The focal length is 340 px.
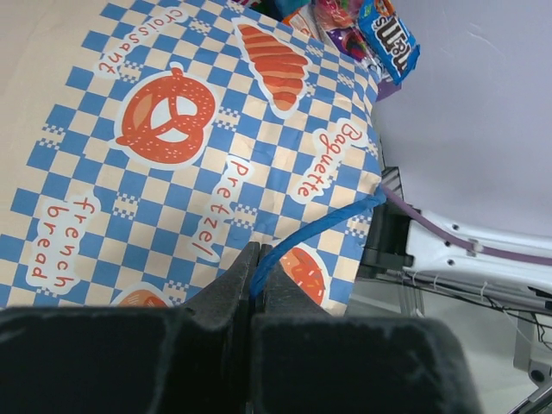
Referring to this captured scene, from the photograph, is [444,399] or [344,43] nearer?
[444,399]

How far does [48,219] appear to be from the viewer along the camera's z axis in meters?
0.162

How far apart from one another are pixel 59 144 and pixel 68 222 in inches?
1.59

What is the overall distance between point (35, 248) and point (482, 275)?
1.145 feet

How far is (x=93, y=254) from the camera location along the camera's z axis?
0.164 meters

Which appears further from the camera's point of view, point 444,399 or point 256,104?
point 256,104

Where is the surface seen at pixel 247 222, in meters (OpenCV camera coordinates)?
(-0.014, 0.006, 0.172)

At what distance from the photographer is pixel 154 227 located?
0.556 ft

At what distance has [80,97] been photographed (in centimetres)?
17.3

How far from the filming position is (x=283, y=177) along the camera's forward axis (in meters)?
0.171

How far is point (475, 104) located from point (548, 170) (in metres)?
0.182

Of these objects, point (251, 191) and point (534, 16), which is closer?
point (251, 191)

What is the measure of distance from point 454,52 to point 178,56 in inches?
25.54

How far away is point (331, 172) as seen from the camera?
0.176 m

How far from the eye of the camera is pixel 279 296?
0.288 ft

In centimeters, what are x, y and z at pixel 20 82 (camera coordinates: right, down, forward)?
(-13.2, -6.6, 17.3)

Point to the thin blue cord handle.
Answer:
[319, 225]

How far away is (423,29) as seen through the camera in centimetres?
66.3
